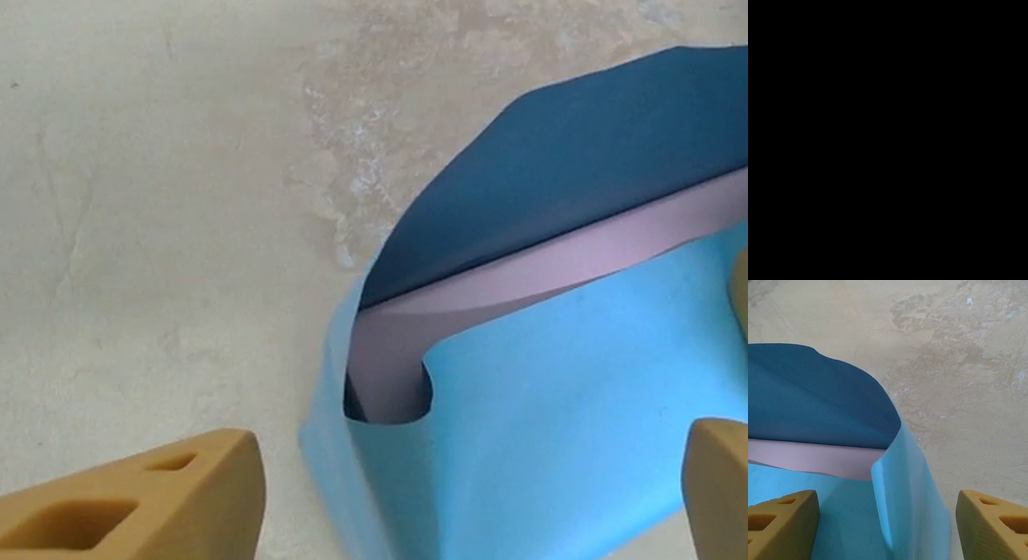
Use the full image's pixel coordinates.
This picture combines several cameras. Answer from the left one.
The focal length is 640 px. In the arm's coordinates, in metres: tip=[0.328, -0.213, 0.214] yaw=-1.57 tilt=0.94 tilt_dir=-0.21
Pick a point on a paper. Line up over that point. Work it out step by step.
Paper: pixel (569, 439)
Going straight down, the gripper lands at: (408, 474)
Gap right in the picture ≈ 0.036 m
Gap up in the picture ≈ 0.009 m
Picture right, in the arm's axes = (cos(yaw), sin(yaw)) = (cos(-1.57), sin(-1.57)) = (0.001, -1.000)
Picture up, in the arm's axes = (-sin(yaw), cos(yaw)) = (1.000, 0.001)
Move = gap right * picture right + gap up * picture up = 0.036 * (0.001, -1.000) + 0.009 * (1.000, 0.001) = (0.009, -0.036) m
New position = tip + move = (0.328, -0.213) + (0.009, -0.036) = (0.337, -0.249) m
Distance to move = sqrt(0.009^2 + (-0.036)^2) = 0.037 m
Already lined up (within 0.02 m)? 0.037 >= 0.02, so no
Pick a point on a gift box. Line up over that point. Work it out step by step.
Gift box: pixel (585, 257)
Going straight down, the gripper lands at: (408, 474)
Gap right in the picture ≈ 0.042 m
Gap up in the picture ≈ 0.053 m
Picture right, in the arm's axes = (cos(yaw), sin(yaw)) = (cos(-1.57), sin(-1.57)) = (0.001, -1.000)
Picture up, in the arm's axes = (-sin(yaw), cos(yaw)) = (1.000, 0.001)
Move = gap right * picture right + gap up * picture up = 0.042 * (0.001, -1.000) + 0.053 * (1.000, 0.001) = (0.053, -0.042) m
New position = tip + move = (0.328, -0.213) + (0.053, -0.042) = (0.381, -0.255) m
Distance to move = sqrt(0.053^2 + (-0.042)^2) = 0.068 m
Already lined up (within 0.02 m)? 0.068 >= 0.02, so no
